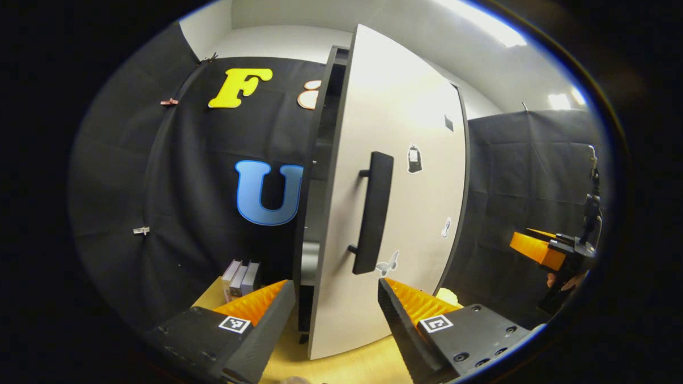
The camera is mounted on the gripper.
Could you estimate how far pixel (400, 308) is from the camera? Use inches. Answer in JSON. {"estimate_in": 3.6}
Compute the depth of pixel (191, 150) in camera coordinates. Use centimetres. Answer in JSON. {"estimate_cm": 60.7}
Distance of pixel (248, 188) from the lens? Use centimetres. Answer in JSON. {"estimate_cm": 70.1}
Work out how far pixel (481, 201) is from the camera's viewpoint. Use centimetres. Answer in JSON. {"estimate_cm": 90.0}
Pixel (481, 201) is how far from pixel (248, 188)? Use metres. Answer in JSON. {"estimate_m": 1.301}
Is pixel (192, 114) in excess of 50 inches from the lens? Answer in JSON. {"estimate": false}
